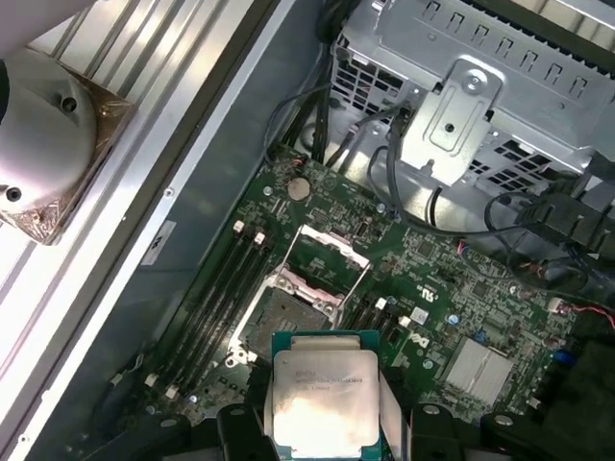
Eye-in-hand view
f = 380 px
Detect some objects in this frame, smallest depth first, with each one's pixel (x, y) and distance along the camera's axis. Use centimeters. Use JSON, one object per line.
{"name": "metal CPU socket", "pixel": [326, 403], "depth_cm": 15.3}
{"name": "black cable", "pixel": [583, 261], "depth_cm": 25.9}
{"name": "black cable", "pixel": [120, 386], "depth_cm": 30.0}
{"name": "silver heatsink", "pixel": [476, 370], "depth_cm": 31.5}
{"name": "green computer motherboard", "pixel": [472, 345], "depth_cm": 31.9}
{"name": "black cable", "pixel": [487, 213], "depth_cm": 32.3}
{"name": "black cable", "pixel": [267, 138], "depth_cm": 32.3}
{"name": "metal CPU socket", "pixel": [282, 311], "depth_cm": 32.8}
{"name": "black cable", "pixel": [469, 263], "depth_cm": 33.2}
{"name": "black cable", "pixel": [431, 202], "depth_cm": 34.0}
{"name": "black cable", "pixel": [320, 143], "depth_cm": 35.1}
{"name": "black cable", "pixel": [356, 127], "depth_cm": 35.3}
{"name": "black cable", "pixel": [290, 136], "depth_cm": 35.7}

